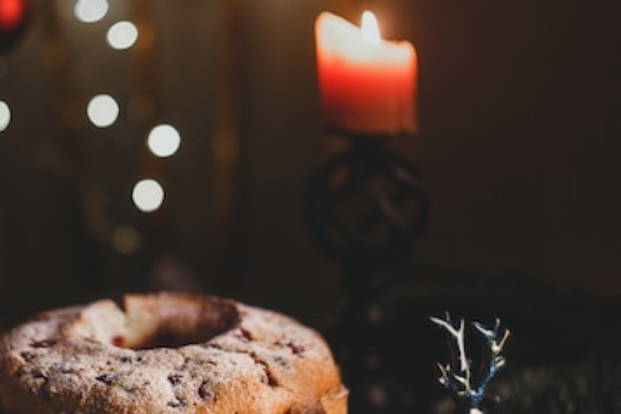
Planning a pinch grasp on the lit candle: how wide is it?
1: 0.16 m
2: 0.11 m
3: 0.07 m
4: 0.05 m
3
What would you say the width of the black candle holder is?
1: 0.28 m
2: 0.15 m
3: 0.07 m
3
